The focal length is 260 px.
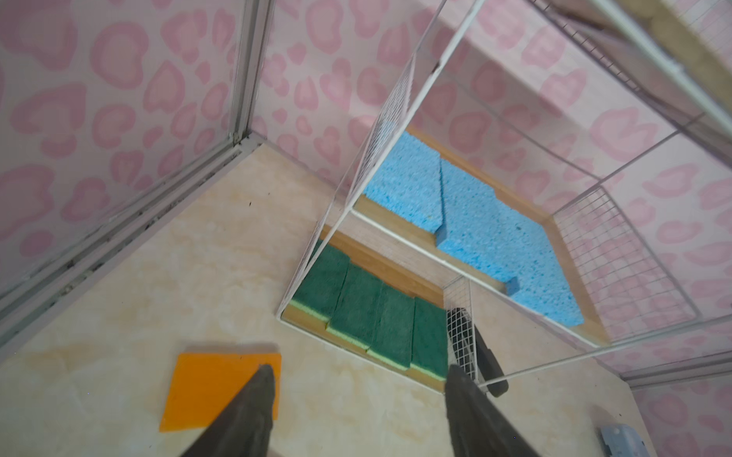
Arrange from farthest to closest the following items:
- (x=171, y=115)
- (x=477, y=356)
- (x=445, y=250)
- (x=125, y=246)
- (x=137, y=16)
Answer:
(x=477, y=356) → (x=171, y=115) → (x=125, y=246) → (x=137, y=16) → (x=445, y=250)

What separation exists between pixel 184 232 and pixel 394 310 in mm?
346

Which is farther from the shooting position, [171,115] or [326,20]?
[326,20]

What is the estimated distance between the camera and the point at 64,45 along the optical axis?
0.769 ft

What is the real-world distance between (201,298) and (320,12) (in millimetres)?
452

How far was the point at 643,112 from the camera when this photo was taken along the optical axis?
413 millimetres

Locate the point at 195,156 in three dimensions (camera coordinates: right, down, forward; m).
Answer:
(-0.338, -0.132, 0.505)

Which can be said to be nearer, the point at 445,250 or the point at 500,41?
the point at 445,250

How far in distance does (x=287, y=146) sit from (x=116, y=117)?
0.309m

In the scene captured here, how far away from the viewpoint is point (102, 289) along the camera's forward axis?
0.297 m

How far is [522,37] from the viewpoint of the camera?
1.287ft

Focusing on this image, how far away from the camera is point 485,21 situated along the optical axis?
1.278 feet

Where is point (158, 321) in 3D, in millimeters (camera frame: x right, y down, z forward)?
(-251, 105, 306)

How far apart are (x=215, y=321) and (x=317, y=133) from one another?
387 millimetres

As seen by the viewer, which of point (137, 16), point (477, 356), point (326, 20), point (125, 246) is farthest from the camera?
point (477, 356)

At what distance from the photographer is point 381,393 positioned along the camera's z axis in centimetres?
39.0

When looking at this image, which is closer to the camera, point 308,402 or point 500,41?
point 308,402

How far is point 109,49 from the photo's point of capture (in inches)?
10.70

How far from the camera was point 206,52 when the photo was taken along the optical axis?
15.74 inches

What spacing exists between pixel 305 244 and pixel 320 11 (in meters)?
0.364

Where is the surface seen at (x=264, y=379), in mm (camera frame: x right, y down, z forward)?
(-33, 46, 83)

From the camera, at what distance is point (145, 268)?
1.079ft

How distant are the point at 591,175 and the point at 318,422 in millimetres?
584
